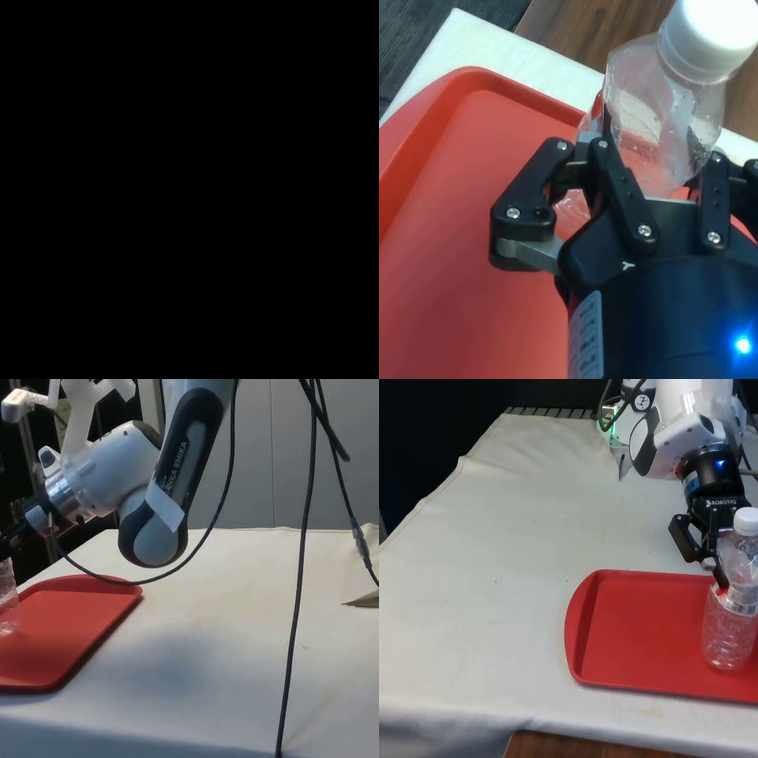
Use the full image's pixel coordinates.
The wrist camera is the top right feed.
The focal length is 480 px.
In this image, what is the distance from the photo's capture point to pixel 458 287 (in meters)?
0.351

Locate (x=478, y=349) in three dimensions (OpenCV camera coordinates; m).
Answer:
(-0.062, 0.112, 0.338)

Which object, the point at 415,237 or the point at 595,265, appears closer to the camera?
the point at 595,265

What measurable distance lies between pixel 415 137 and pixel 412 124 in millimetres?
10

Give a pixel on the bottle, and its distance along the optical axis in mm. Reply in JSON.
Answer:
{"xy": [669, 135], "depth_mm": 200}

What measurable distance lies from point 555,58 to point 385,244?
21.7 cm

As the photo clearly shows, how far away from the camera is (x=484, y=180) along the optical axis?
384 millimetres

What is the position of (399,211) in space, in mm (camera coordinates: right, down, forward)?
(-125, 16, 362)

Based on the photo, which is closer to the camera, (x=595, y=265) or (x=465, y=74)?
(x=595, y=265)

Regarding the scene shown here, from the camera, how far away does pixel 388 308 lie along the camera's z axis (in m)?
0.338

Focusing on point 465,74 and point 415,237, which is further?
point 465,74

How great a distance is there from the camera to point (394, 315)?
33.7 cm

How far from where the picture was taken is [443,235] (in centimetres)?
36.3

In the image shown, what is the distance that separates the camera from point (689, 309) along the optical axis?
0.367 feet

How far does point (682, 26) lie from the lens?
0.181 m

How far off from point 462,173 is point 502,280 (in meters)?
0.091

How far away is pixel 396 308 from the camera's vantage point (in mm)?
339

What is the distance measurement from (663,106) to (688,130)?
0.014 m

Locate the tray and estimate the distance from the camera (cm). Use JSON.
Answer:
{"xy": [425, 204], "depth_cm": 36.9}
